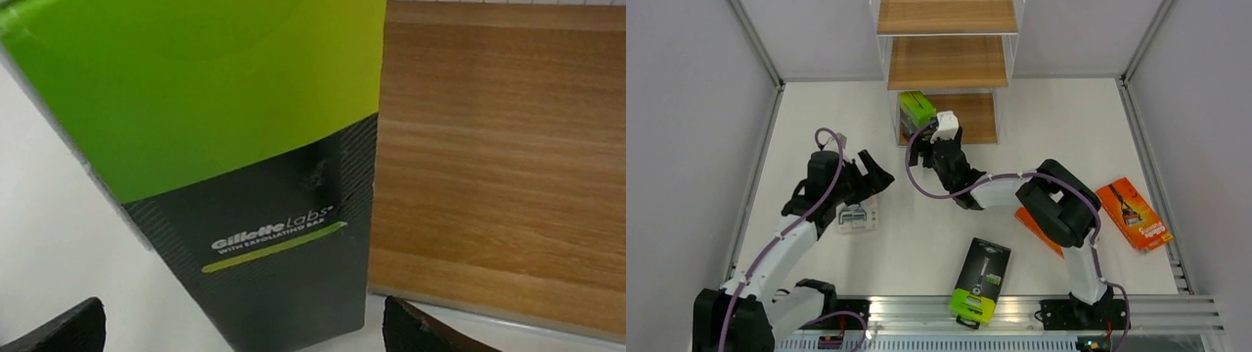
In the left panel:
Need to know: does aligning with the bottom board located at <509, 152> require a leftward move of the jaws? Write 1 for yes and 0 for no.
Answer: 0
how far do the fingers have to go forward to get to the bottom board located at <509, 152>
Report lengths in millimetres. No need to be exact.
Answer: 109 mm
